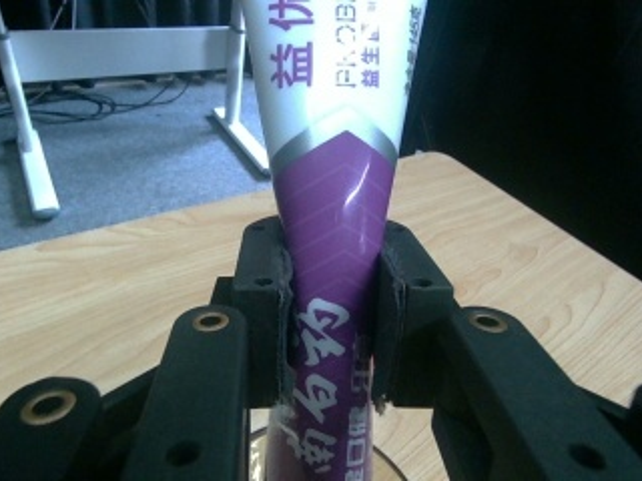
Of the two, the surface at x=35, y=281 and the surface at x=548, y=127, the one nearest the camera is the surface at x=35, y=281.
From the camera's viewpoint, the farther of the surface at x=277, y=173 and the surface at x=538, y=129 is the surface at x=538, y=129.
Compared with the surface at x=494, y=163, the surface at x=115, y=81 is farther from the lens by 41 centimeters.
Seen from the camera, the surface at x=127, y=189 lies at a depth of 134 centimeters.
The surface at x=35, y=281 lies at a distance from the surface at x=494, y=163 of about 143 centimeters.
